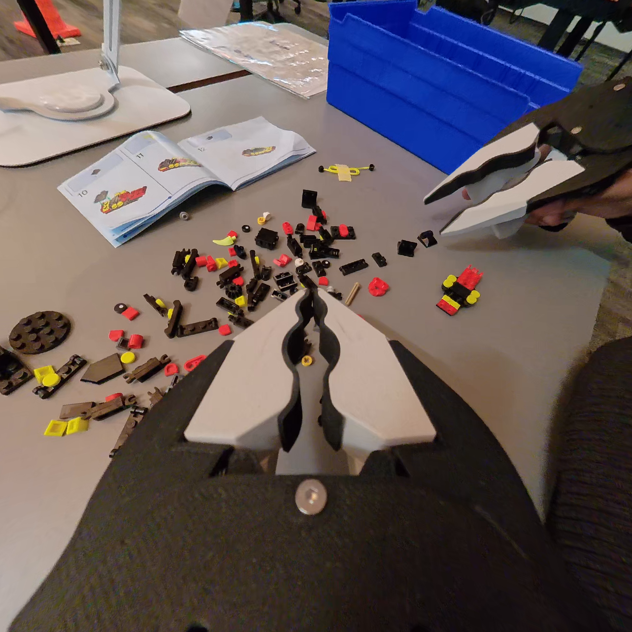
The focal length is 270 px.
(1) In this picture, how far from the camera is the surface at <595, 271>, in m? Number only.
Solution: 0.298
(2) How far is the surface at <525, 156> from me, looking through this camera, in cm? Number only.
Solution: 23.4
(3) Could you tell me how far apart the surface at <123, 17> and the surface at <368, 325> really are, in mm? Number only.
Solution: 3781
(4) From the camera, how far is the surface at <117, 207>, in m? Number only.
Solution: 0.240
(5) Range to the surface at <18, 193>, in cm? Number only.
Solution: 24.3
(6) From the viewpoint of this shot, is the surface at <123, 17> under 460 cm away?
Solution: yes
